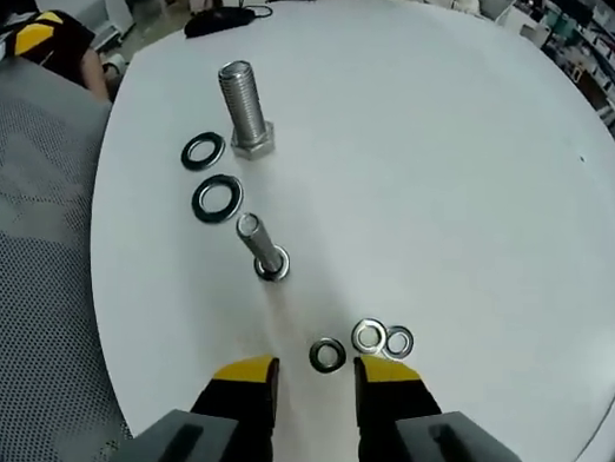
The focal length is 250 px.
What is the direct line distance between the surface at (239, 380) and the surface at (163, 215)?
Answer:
Approximately 124 millimeters
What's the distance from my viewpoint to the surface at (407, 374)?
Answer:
Approximately 77 millimeters
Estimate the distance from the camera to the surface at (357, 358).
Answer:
Approximately 96 millimeters
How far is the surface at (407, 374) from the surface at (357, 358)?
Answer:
Approximately 25 millimeters
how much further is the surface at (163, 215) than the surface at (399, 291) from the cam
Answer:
Approximately 22 millimeters
